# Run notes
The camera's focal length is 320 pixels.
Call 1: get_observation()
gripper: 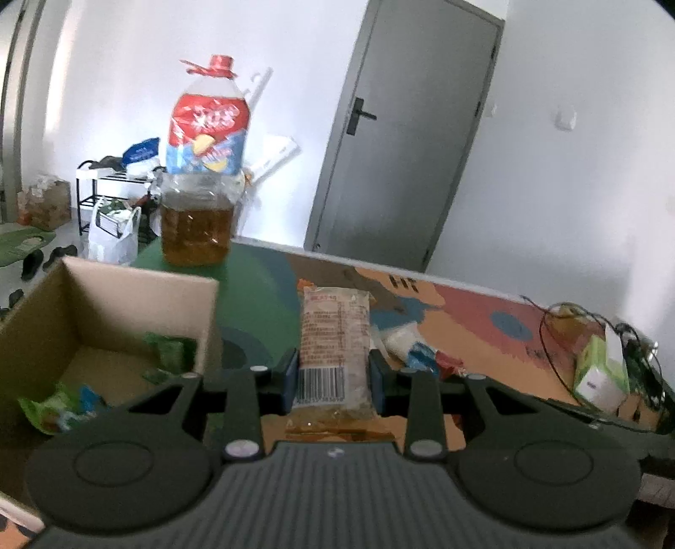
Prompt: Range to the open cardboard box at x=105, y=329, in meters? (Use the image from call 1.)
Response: 0.231

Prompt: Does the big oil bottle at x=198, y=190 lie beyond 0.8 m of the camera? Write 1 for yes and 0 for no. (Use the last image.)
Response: 0

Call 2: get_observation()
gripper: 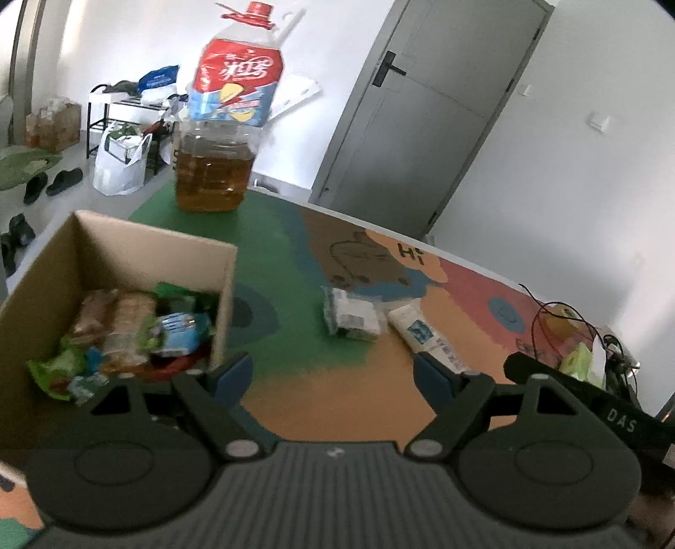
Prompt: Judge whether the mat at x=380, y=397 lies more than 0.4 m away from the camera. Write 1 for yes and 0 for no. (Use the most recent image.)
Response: 0

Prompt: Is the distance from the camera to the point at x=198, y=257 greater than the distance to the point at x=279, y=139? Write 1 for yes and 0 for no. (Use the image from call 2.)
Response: 0

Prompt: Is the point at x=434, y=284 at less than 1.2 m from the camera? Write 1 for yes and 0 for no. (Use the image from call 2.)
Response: 1

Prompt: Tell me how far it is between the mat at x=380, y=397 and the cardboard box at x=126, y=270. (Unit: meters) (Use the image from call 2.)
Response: 0.272

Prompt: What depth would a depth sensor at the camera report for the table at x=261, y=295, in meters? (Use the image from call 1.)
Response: 0.405

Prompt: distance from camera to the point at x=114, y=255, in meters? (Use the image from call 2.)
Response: 0.220

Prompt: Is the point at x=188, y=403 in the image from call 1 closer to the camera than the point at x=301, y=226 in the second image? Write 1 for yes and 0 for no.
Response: 1

